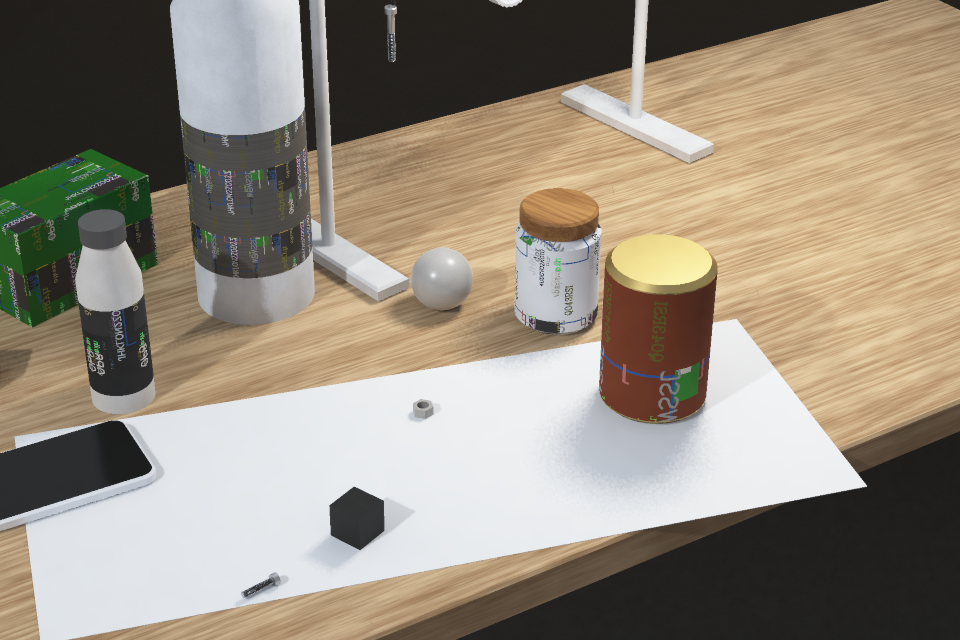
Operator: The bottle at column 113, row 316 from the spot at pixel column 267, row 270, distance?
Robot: 0.15 m.
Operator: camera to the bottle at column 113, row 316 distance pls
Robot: 1.16 m.
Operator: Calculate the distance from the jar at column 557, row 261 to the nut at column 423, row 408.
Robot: 0.15 m.
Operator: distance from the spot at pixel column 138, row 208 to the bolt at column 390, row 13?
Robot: 0.24 m.
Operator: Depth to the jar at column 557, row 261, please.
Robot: 1.24 m.
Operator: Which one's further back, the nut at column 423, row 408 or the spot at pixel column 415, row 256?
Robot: The spot at pixel column 415, row 256.
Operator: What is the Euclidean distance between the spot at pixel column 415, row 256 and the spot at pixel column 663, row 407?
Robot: 0.29 m.
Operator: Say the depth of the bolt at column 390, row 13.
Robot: 1.31 m.
